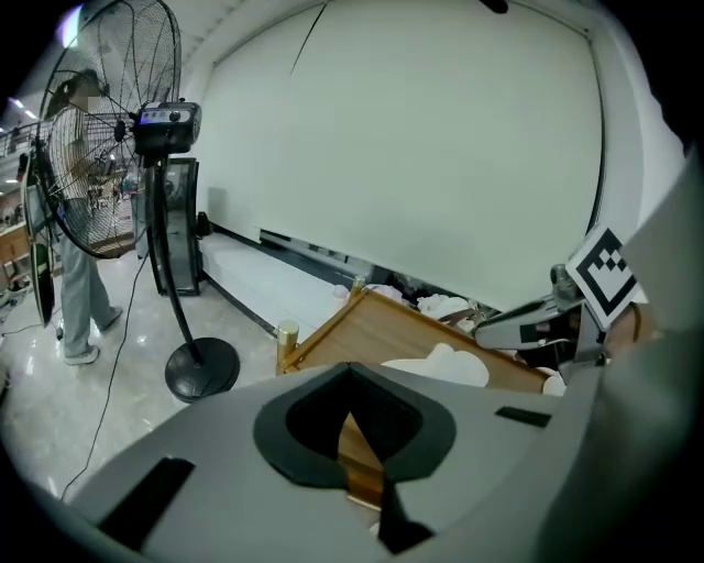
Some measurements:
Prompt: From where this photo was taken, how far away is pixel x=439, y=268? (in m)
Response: approx. 0.675 m

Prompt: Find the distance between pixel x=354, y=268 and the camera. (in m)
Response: approx. 1.079 m

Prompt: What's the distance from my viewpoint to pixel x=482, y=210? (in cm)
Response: approx. 51.8 cm

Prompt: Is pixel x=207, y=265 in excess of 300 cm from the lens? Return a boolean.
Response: false

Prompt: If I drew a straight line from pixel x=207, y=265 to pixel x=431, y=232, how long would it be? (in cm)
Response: approx. 163.5 cm

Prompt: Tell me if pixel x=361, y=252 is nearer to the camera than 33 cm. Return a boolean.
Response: false

